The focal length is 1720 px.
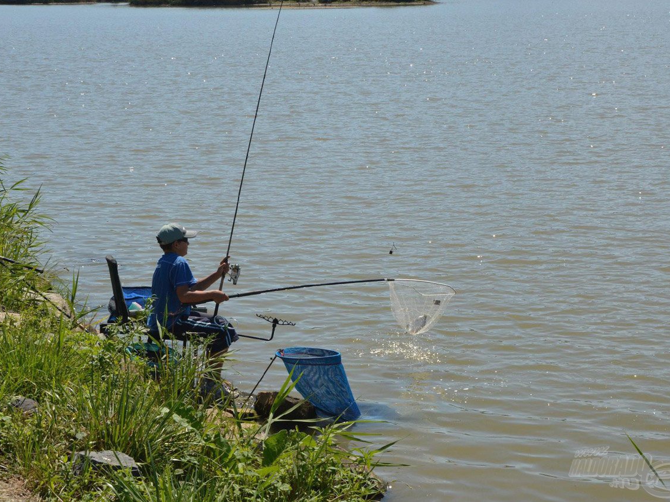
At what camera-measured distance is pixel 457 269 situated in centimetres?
1754

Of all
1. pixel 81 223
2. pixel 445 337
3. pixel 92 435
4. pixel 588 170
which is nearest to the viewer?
pixel 92 435

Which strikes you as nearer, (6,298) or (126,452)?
(126,452)

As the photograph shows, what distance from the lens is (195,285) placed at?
10.7m

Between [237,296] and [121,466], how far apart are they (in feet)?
14.1

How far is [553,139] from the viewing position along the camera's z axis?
98.5 ft

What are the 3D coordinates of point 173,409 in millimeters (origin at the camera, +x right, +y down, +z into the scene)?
(-755, 738, 8026)

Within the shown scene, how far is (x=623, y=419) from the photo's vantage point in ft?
37.8

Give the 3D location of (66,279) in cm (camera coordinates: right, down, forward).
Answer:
(-256, 27, 1641)

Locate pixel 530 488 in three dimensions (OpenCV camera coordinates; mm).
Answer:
(1132, 1374, 9945)

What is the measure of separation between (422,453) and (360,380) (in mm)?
2157

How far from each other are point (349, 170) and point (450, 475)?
53.0 feet

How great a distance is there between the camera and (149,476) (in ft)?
23.4

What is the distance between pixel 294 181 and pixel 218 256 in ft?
22.8

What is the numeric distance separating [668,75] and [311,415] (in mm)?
36883

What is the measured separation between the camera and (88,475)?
699cm

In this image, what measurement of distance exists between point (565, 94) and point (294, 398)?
30970mm

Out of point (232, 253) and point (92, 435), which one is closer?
point (92, 435)

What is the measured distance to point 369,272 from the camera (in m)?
17.4

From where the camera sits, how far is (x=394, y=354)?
1371cm

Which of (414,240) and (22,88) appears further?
(22,88)

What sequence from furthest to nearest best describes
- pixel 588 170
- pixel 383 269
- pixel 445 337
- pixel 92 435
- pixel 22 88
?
pixel 22 88 → pixel 588 170 → pixel 383 269 → pixel 445 337 → pixel 92 435

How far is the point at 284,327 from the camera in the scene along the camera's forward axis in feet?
48.7
